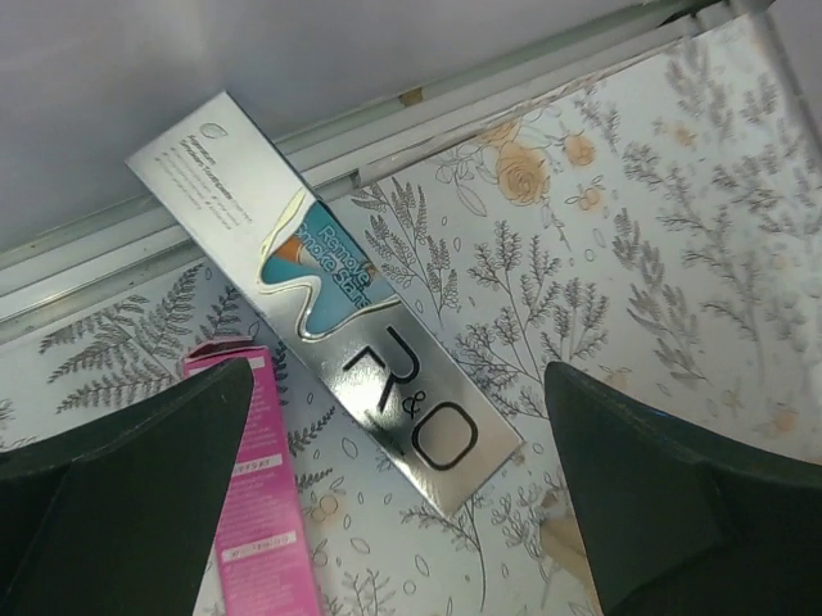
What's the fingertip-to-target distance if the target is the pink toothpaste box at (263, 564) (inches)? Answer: 3.9 in
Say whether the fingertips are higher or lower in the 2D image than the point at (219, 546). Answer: higher
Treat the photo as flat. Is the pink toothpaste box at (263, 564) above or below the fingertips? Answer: below
